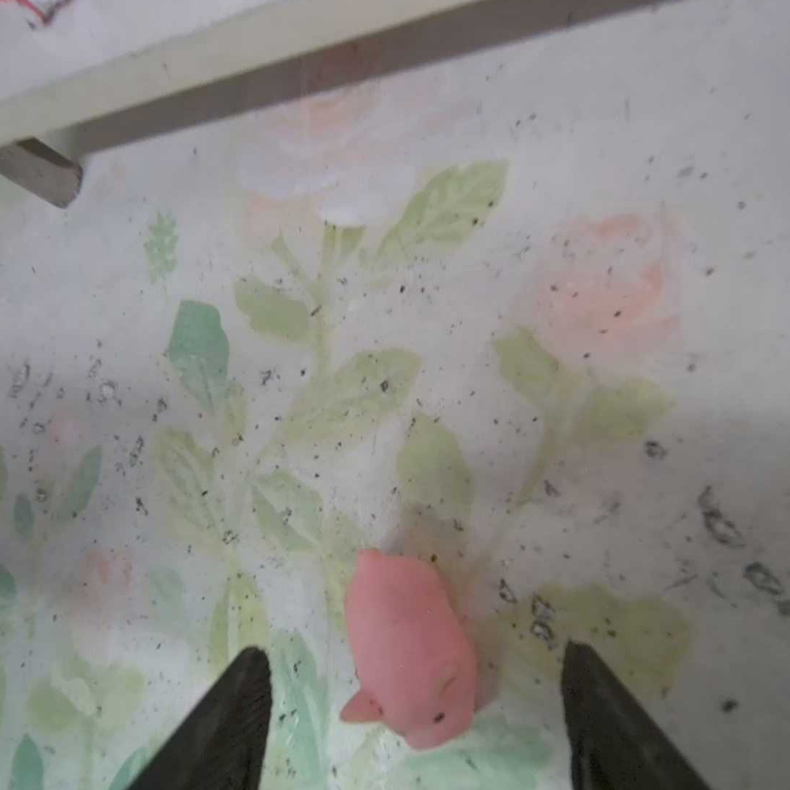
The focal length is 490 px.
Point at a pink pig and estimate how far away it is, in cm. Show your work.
Location: (410, 646)
Endpoints: (350, 647), (474, 652)
Span in pixels = √((474 − 350)² + (652 − 647)²) = 124 px
Real span ≈ 3.3 cm
Distance from the camera = focal length × real span ÷ span in pixels = 490 × 3.3 ÷ 124 = 13.0 cm
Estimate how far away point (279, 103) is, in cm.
22.2
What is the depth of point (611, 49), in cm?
16.3
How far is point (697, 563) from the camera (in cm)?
12.4
